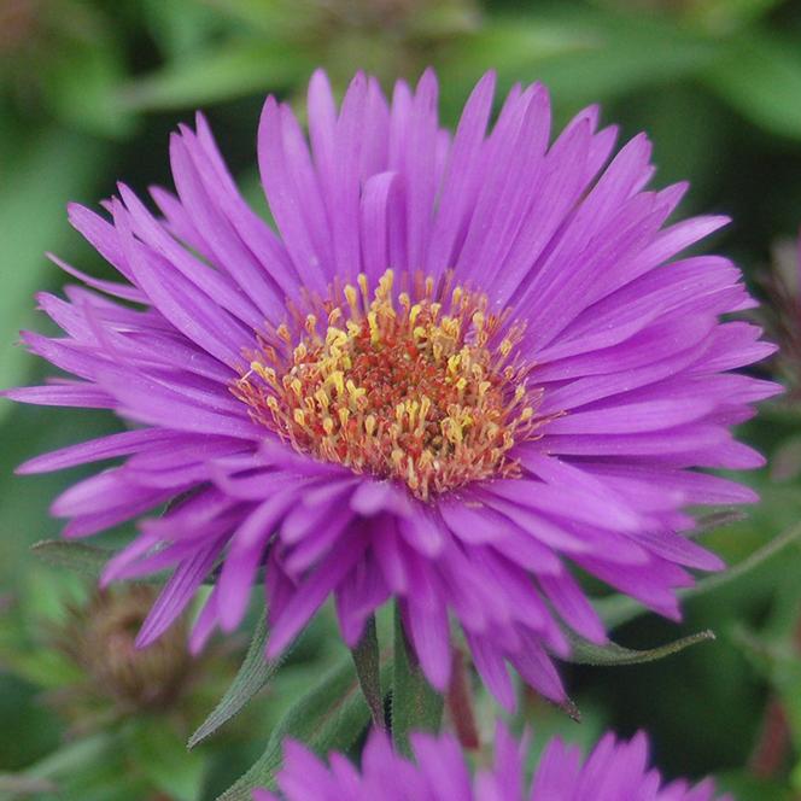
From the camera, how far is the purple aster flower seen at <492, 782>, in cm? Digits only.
9.9
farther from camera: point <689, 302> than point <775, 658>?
No
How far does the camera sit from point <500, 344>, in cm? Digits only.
13.1
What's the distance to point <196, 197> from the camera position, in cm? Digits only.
12.1
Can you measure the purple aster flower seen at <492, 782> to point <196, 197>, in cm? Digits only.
4.0
